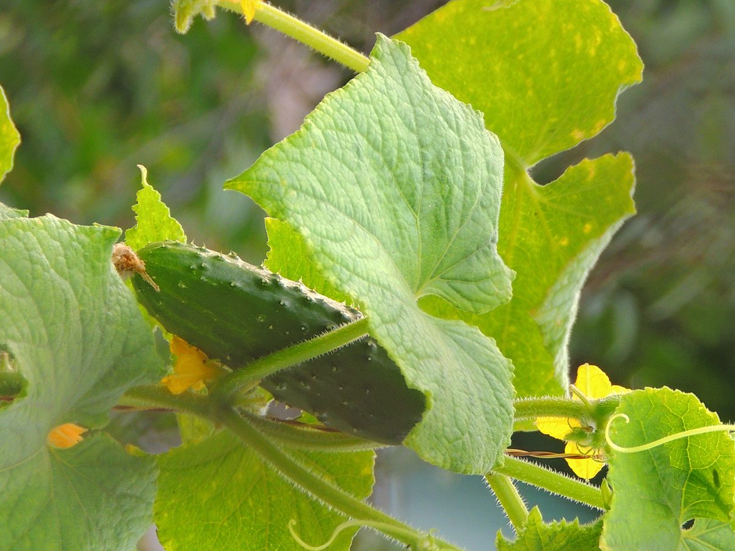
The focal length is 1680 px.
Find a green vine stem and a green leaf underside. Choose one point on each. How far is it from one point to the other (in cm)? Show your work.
Green vine stem: pixel (346, 499), depth ≈ 61.6 cm
Green leaf underside: pixel (403, 242), depth ≈ 53.6 cm
Difference in the image plane ≈ 9.2 cm
Depth difference = 61.6 - 53.6 = 8.0 cm
Straight-line distance = √(difference in the image plane² + depth difference²) = √(9.2² + 8.0²) = 12.2 cm
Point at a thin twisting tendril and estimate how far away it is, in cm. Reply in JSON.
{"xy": [701, 431], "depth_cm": 55.0}
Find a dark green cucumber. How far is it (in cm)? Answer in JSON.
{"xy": [272, 325], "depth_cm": 57.3}
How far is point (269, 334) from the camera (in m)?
0.576
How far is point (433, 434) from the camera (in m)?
0.505
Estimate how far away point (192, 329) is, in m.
0.582
